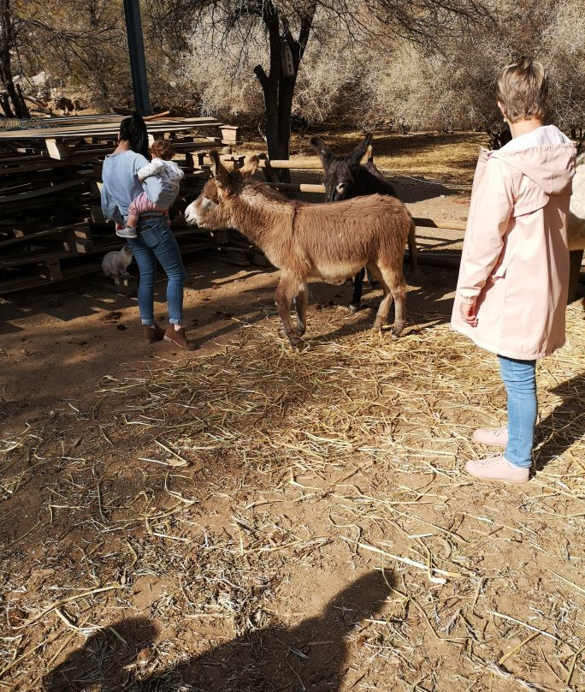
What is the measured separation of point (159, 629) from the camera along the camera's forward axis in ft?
9.24

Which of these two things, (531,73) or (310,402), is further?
(310,402)

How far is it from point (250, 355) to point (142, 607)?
324 cm

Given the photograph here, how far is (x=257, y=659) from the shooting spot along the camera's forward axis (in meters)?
2.65

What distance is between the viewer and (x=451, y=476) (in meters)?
3.93

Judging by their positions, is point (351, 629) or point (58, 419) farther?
point (58, 419)

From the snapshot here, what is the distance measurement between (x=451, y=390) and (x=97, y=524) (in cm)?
312

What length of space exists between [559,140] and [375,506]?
240 centimetres

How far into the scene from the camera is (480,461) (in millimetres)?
3939

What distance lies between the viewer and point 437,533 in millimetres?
3420

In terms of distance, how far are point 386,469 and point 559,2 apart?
1526 cm

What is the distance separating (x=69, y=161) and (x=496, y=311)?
6502 millimetres

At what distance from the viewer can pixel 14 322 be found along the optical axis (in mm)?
6949

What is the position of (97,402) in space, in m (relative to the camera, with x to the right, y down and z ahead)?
(-1.74, 0.50, 5.09)

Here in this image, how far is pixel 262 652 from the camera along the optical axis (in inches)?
106

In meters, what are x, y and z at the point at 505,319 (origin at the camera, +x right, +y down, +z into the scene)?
(1.23, -0.15, 3.31)

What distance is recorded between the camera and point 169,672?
8.50ft

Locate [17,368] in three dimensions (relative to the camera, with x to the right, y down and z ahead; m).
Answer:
(-2.79, 0.23, 5.81)

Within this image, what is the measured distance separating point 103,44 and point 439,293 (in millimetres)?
16630

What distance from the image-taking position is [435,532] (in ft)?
11.2

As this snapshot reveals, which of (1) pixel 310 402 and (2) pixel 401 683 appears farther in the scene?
(1) pixel 310 402

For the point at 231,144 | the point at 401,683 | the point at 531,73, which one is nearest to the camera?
the point at 401,683

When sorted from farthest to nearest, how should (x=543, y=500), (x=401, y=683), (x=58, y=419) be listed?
(x=58, y=419) > (x=543, y=500) > (x=401, y=683)
